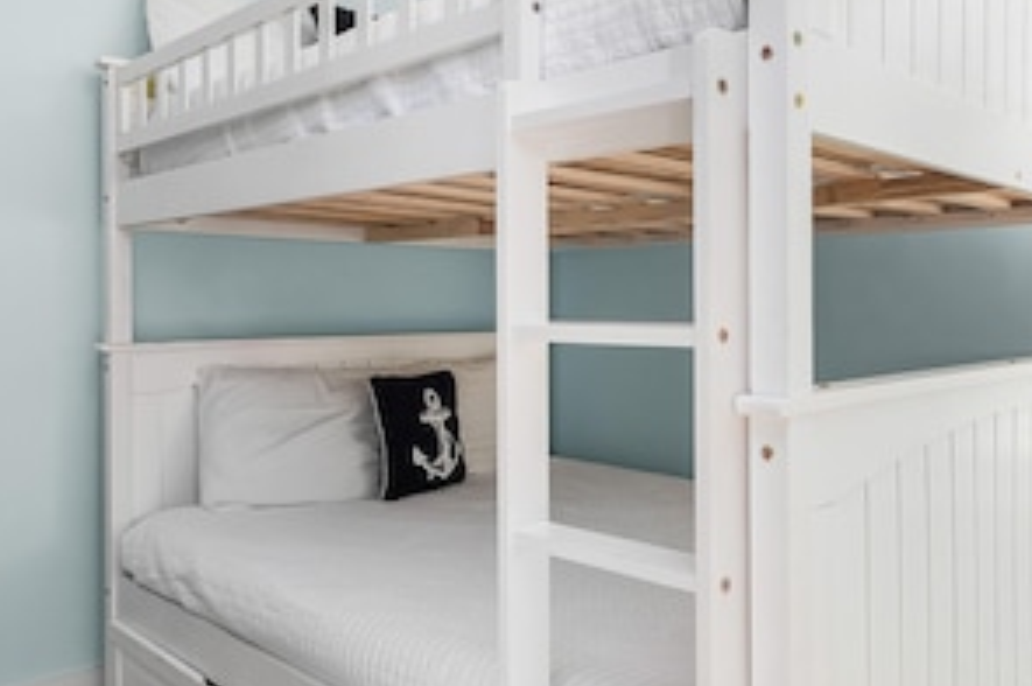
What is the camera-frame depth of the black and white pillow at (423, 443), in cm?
249.0
